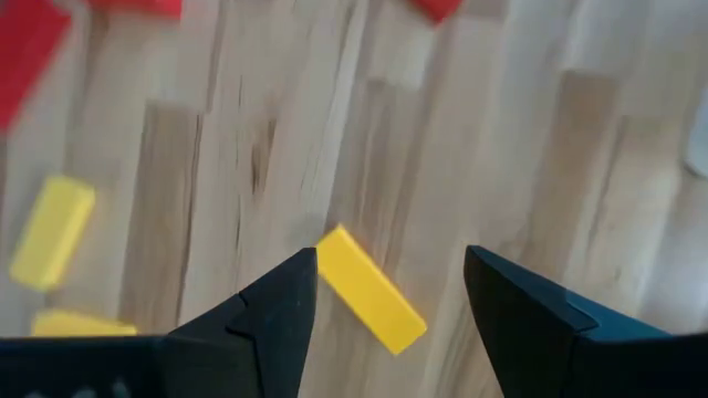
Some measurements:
Compute the x-y correction (gripper frame, no approach) needed to point the gripper at the yellow bar. (Unit: m) Just the number. Use signs: + is left and up.
0.004, -0.081
How far forward is the yellow bar, measured from the fingertips along where the gripper points? (Unit: m) Just the number.
0.102
